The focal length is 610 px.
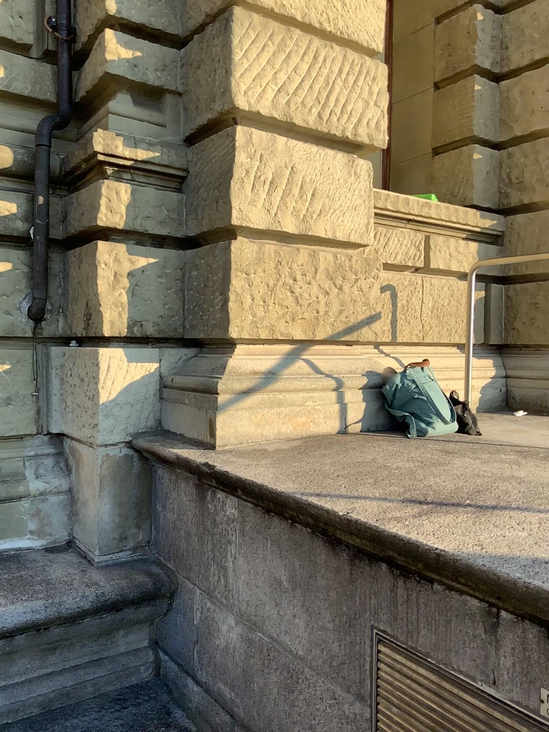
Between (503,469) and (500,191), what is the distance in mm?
3080

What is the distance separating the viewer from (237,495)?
2.23 m

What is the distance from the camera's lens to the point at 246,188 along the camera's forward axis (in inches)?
108

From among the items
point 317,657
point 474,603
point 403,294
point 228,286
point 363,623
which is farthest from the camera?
point 403,294

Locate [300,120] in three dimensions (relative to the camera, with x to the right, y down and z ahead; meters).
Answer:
(0.13, -1.13, 2.89)

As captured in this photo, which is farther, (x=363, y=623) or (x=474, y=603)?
(x=363, y=623)

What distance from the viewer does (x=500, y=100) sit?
453cm

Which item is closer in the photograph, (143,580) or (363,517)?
(363,517)

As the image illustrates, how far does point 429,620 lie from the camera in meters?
1.57

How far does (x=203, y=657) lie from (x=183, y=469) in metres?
0.83

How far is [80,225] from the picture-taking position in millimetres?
3197

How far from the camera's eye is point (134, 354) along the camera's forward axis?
114 inches

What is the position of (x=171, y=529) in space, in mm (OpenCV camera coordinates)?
(-476, 800, 2838)

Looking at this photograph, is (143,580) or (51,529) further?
(51,529)

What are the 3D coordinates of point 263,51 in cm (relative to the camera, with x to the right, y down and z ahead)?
(-5, -140, 276)

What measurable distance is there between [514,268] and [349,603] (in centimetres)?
335

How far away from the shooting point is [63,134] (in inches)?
127

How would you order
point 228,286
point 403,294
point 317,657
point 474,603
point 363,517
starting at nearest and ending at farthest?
point 474,603, point 363,517, point 317,657, point 228,286, point 403,294

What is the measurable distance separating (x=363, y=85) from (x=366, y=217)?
66cm

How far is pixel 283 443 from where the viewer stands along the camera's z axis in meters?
2.61

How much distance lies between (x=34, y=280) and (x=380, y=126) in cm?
195

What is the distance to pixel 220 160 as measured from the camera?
2879mm

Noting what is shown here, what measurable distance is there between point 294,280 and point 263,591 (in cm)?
142
